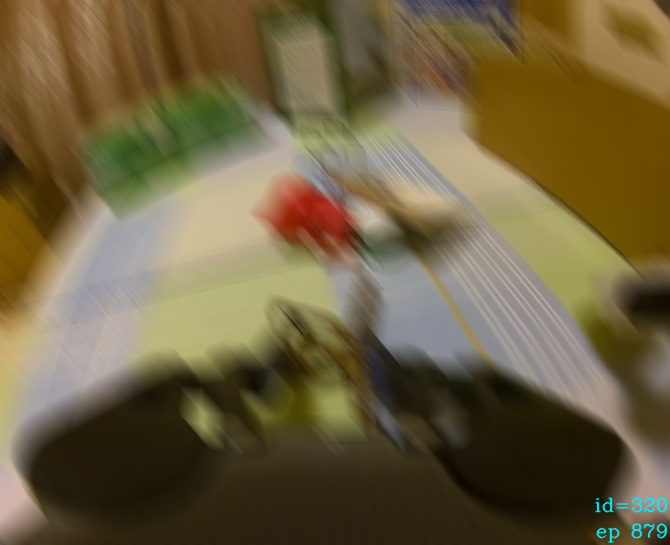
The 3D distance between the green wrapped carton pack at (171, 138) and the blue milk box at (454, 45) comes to 520 mm.
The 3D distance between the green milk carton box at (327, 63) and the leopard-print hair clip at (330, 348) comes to 400 mm.
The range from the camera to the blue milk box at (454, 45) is 446 mm.
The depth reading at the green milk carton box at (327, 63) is 375 mm.
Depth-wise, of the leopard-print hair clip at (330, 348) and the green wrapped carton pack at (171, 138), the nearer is the leopard-print hair clip.
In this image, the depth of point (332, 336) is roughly 174 mm.
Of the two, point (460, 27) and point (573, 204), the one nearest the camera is point (573, 204).
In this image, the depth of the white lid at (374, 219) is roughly 211 mm.
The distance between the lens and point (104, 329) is 206 mm.
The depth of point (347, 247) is 229 mm.
